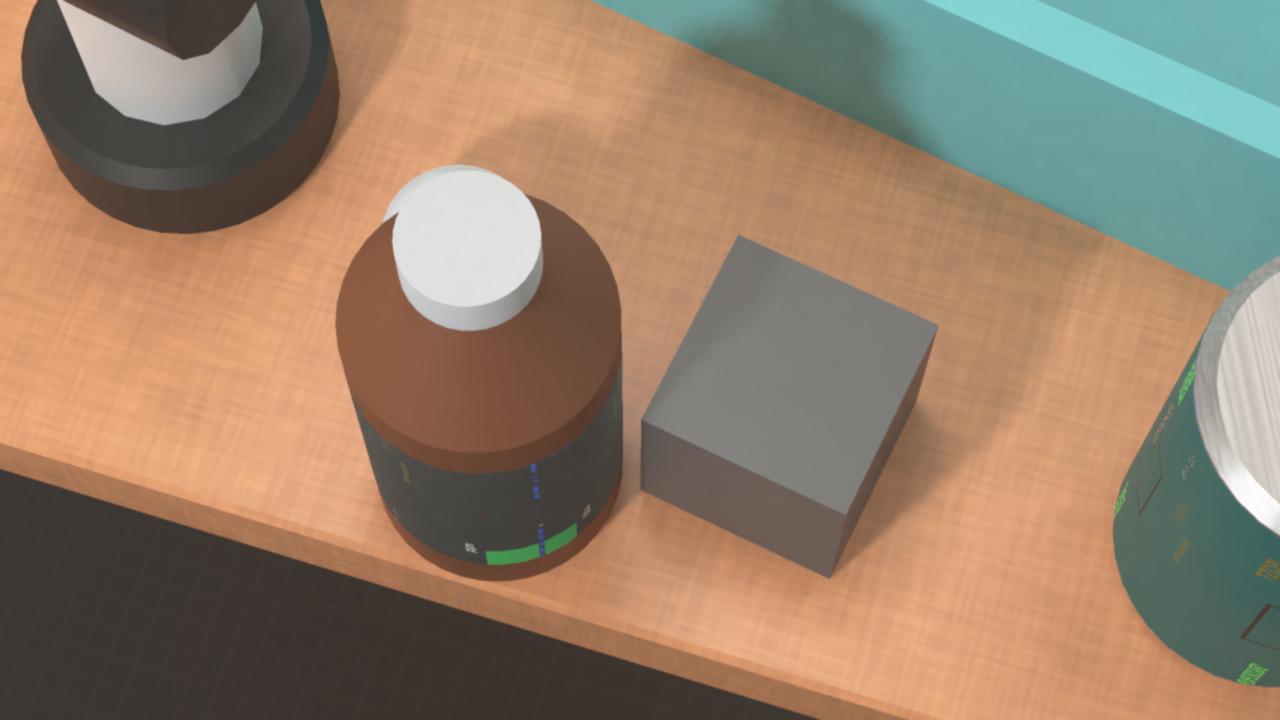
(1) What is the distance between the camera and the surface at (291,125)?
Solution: 26.0 inches
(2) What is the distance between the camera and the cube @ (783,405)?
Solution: 24.1 inches
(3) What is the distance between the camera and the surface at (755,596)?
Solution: 25.6 inches
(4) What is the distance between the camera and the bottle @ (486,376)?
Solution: 21.6 inches
